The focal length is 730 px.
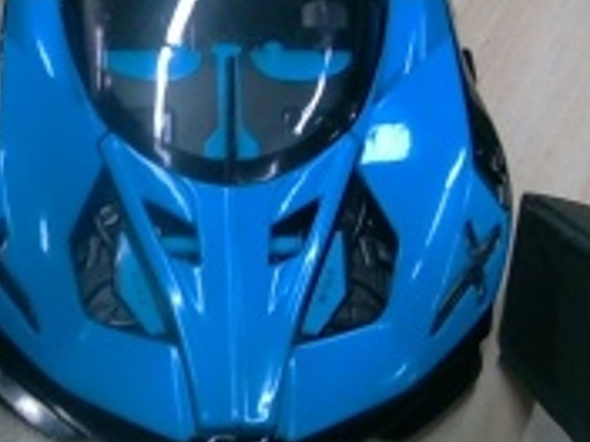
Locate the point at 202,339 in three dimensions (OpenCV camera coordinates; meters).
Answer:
(-0.011, 0.014, 0.084)

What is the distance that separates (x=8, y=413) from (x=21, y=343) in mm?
20

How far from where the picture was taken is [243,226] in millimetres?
87

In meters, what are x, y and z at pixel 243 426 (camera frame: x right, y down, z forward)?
(-0.006, 0.023, 0.083)

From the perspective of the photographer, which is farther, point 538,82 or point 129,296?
point 538,82

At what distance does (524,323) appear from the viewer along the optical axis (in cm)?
9.3

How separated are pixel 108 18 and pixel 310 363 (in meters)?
0.051

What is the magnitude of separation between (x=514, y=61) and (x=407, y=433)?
2.82 inches

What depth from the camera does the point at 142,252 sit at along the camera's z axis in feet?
0.279

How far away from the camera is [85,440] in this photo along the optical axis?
0.094m

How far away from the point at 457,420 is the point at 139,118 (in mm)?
60

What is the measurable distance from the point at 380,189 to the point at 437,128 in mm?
11

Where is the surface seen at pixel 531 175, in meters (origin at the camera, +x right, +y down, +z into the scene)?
(0.037, -0.008, 0.127)

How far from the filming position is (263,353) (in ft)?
0.277

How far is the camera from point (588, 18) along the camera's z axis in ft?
0.475

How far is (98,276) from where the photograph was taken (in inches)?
3.30

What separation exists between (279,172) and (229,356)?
2.3 centimetres

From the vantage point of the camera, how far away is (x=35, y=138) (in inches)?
3.32

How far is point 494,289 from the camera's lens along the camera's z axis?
0.087m

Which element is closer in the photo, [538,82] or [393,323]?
[393,323]
